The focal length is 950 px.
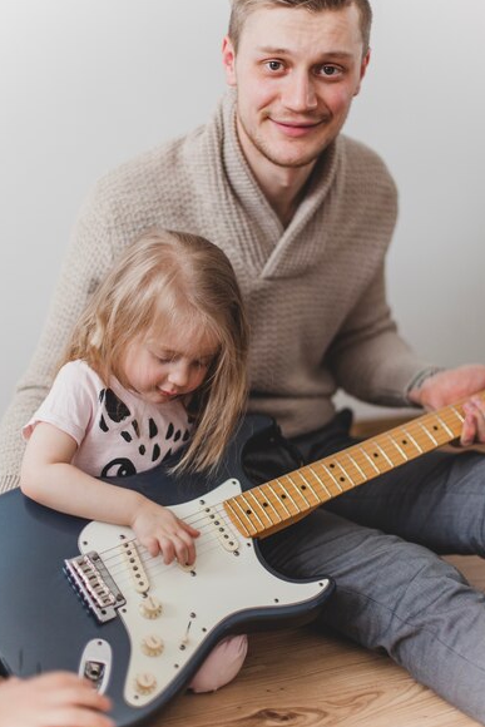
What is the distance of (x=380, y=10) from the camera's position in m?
1.29

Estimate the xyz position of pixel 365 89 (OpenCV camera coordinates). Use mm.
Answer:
(183, -409, 1412)

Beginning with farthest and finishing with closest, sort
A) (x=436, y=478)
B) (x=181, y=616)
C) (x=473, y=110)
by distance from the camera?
(x=473, y=110), (x=436, y=478), (x=181, y=616)

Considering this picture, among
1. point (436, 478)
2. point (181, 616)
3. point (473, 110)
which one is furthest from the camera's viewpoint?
point (473, 110)

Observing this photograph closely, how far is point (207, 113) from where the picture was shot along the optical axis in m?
1.39

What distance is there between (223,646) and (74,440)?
267 millimetres

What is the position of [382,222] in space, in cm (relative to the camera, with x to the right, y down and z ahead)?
(20, -20, 134)

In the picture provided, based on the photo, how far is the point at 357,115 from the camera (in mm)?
1452

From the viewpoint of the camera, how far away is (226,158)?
3.89 ft

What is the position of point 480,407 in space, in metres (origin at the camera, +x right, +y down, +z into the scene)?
(0.29, 0.05, 1.17)

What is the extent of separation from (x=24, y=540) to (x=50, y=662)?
0.43 ft

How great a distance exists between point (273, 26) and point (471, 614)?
0.68 meters

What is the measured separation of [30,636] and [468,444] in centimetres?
57

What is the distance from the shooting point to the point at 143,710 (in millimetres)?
873

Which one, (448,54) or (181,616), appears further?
(448,54)

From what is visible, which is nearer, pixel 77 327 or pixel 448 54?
pixel 77 327

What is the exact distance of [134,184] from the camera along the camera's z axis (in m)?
1.18

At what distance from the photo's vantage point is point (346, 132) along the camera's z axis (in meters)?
1.46

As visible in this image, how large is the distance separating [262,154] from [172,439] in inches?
14.6

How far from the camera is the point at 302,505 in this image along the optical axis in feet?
3.45

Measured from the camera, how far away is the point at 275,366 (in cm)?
127

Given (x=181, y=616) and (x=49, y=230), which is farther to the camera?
(x=49, y=230)

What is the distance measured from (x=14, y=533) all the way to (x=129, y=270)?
30 centimetres
